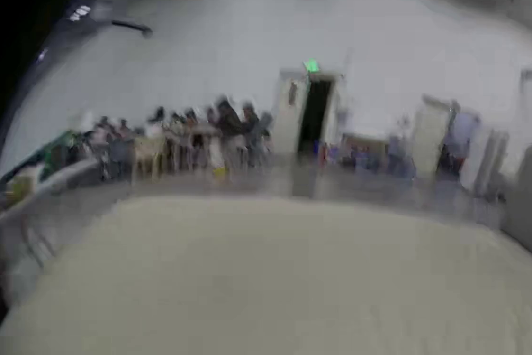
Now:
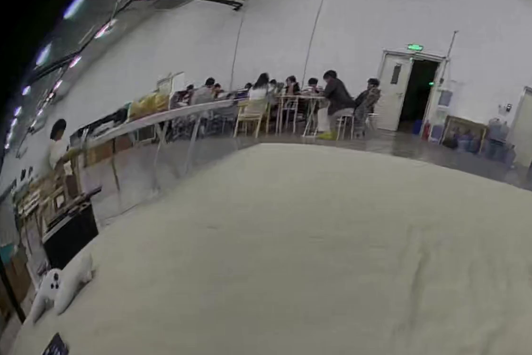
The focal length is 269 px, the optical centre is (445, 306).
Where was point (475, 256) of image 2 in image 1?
[258, 338]
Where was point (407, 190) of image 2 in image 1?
[226, 249]
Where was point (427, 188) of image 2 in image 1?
[253, 240]
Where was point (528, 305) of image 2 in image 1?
out of view
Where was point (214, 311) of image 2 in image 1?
out of view
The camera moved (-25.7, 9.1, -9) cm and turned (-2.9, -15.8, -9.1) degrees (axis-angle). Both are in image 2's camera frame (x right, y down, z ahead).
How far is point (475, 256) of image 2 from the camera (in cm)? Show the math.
Same point in image 1: (258, 338)
Lens distortion: too large to triangulate
Depth ≈ 53.0 cm
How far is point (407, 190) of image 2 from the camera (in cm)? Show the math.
Same point in image 1: (226, 249)
Lens distortion: too large to triangulate
Depth ≈ 75.3 cm
